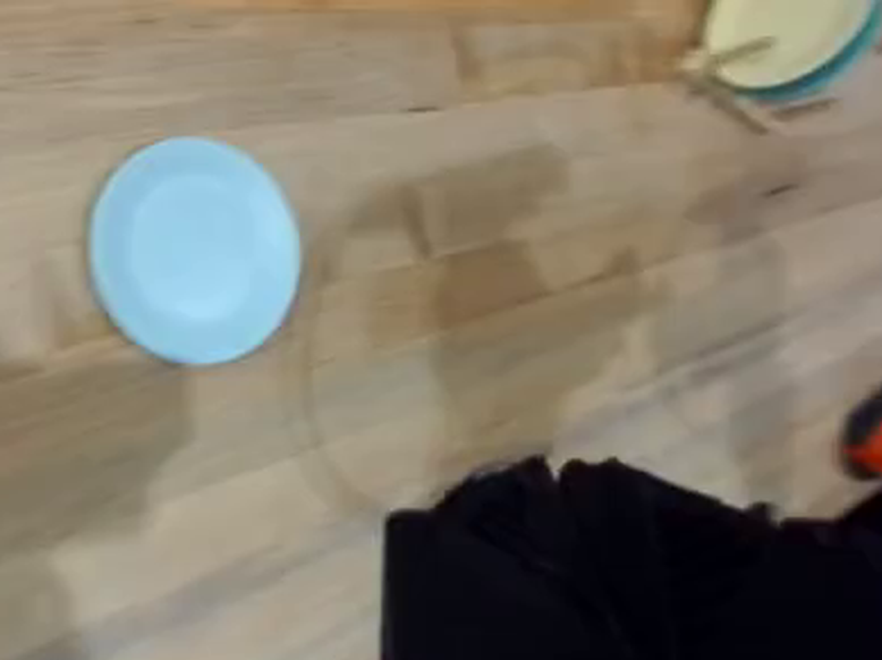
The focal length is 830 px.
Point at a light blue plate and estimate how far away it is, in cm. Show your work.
Location: (193, 218)
Edge pixels: (194, 139), (194, 364)
Span in the image = 364 - 139 = 225 px
True span: about 11.5 cm
Distance = focal length * true span / span in the image = 830 * 11.5 / 225 = 42.4 cm
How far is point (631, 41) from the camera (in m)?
0.611
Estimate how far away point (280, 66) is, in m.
0.454
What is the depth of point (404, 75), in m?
0.501
